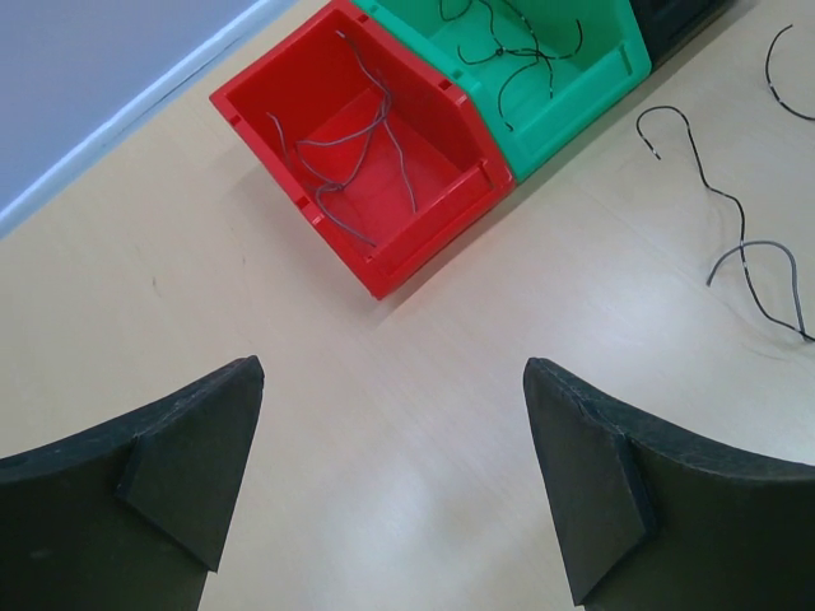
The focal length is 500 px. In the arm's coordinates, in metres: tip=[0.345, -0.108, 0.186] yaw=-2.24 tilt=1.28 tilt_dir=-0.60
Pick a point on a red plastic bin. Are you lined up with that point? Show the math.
Red plastic bin: pixel (310, 82)
Where the gripper would land if lowered vertically: (469, 441)
Offset right in the image ~ -0.099 m
Offset up in the image ~ 0.257 m
Image right, in the arm's axes = (cos(yaw), sin(yaw)) = (cos(-2.24), sin(-2.24)) = (-0.620, -0.784)
Image up, in the arm's axes = (-sin(yaw), cos(yaw)) = (0.784, -0.620)
Move = offset right * image right + offset up * image up = -0.099 * (-0.620, -0.784) + 0.257 * (0.784, -0.620) = (0.263, -0.082) m
Target = tip + move = (0.345, -0.108) + (0.263, -0.082) = (0.608, -0.190) m
Length of the move = sqrt(0.263**2 + (-0.082)**2) = 0.275 m
Lined up (within 0.02 m)? 0.275 >= 0.02, so no
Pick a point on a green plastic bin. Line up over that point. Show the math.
Green plastic bin: pixel (539, 121)
Where the gripper would land if lowered vertically: (469, 441)
Offset right in the image ~ 0.061 m
Offset up in the image ~ 0.190 m
Image right, in the arm's axes = (cos(yaw), sin(yaw)) = (cos(-2.24), sin(-2.24)) = (-0.620, -0.784)
Image up, in the arm's axes = (-sin(yaw), cos(yaw)) = (0.784, -0.620)
Move = offset right * image right + offset up * image up = 0.061 * (-0.620, -0.784) + 0.190 * (0.784, -0.620) = (0.111, -0.166) m
Target = tip + move = (0.345, -0.108) + (0.111, -0.166) = (0.456, -0.274) m
Length of the move = sqrt(0.111**2 + (-0.166)**2) = 0.200 m
Already lined up (within 0.02 m)? 0.200 >= 0.02, so no
